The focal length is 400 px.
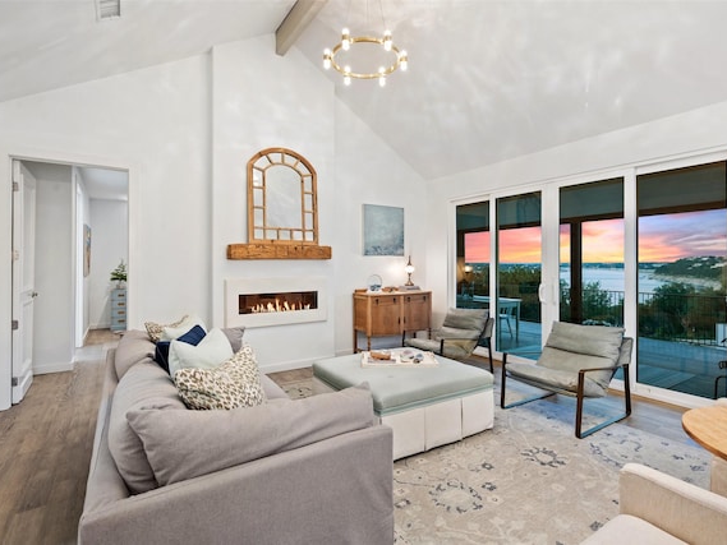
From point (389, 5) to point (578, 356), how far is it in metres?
3.66

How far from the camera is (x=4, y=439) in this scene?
9.65ft

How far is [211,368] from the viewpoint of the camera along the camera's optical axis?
1.94 metres

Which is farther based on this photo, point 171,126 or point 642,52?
point 171,126

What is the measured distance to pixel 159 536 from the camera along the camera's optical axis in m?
1.11

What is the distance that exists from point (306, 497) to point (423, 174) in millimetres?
5370

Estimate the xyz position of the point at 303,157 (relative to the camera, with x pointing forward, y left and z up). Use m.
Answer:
(4.98, 0.74, 1.43)

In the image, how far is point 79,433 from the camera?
3058mm

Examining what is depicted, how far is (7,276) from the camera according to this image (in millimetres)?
3527

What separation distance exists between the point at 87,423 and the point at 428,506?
280 cm

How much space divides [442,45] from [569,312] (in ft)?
10.2

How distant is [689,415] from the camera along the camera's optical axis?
1801 mm

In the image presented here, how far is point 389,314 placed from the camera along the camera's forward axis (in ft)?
17.6

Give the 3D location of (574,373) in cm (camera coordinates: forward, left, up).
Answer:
(324, -174, -83)

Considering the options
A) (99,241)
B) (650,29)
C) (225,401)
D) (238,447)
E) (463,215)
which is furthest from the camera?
(99,241)

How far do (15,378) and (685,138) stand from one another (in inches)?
247

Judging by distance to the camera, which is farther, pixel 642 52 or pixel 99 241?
pixel 99 241

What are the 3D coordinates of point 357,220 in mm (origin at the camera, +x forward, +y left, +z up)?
(5660, 86, 743)

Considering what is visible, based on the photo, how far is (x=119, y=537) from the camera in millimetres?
1057

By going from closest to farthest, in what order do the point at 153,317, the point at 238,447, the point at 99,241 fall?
the point at 238,447, the point at 153,317, the point at 99,241

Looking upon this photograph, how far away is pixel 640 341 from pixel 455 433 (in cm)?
234

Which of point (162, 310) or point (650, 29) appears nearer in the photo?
point (650, 29)

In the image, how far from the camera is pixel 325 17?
4304 millimetres
